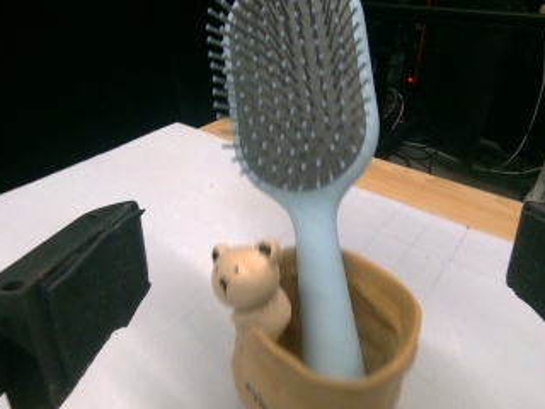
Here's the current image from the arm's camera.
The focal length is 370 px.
i need the depth for the pale blue hairbrush at pixel x=310, y=145
Roughly is fine.
Answer: around 17 cm
So how far away from us is the small tan cup at pixel x=317, y=391 in this picture? Roughly is fine.
Answer: around 13 cm
If you stretched a string from the small tan cup at pixel x=317, y=391 straight to the pale blue hairbrush at pixel x=310, y=145, how long would it be? Roughly is fine.
Answer: around 10 cm
What distance is there between the spot at pixel x=542, y=92 and the spot at pixel x=135, y=144? Roughly is fine.
Answer: around 157 cm
